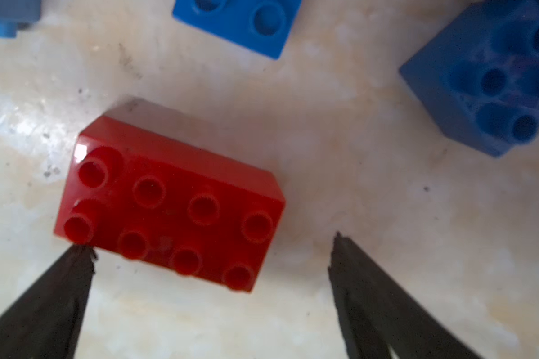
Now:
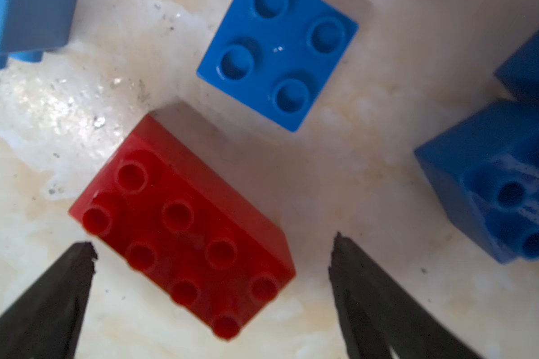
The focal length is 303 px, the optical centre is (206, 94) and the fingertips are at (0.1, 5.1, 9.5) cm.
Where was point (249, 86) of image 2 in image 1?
[226, 17]
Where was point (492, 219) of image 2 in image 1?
[481, 114]
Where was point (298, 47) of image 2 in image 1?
out of view
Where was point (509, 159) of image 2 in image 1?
[487, 50]
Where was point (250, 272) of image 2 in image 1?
[240, 216]
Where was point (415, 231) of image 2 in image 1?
[411, 150]
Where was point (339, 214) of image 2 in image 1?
[335, 146]
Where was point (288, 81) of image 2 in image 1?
[263, 4]
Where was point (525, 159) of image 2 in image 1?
[502, 48]
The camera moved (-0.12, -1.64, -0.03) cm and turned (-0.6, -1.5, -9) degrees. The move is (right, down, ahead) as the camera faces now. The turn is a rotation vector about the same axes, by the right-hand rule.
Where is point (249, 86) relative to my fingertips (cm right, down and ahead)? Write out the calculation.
Match in image 1: (226, 17)
Lens distortion: small
Corrected for the turn = (226, 17) rotated by (0.6, 1.5, 9) degrees = (246, 18)
Shift in y = 18 - 86 = -68 px
Pixels from centre = 18 - 94 = -76 px
Depth = (focal length · move down - pixels from centre · move ahead) / shift = (303 · (-1.64) - (-76) · (-0.03)) / (-68) = (-496.92 - 2.28) / (-68) = -499.2 / (-68) = 7.3 cm
Right of the camera = (x - centre x) · depth / focal length = (249 - 206) · 7.3 / 303 = 1.0 cm
Down from the camera = (y - centre y) · depth / focal length = (86 - 94) · 7.3 / 303 = -0.2 cm
From the fingertips = (right, down, depth) - fingertips = (1.0, -0.2, 7.3) - (0.1, 5.1, 9.5) = (0.9, -5.3, -2.2) cm
Is that point where the fingertips would close? no
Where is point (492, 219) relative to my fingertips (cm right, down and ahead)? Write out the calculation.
Match in image 1: (481, 114)
Lens distortion: small, but non-square pixels can throw off triangulation
Depth ≈ 8.6 cm
Right of the camera ≈ 8.2 cm
Down from the camera ≈ 3.3 cm
From the fingertips = (right, down, depth) - fingertips = (8.2, 3.3, 8.6) - (0.1, 5.1, 9.5) = (8.1, -1.8, -0.9) cm
Is that point where the fingertips would close? no
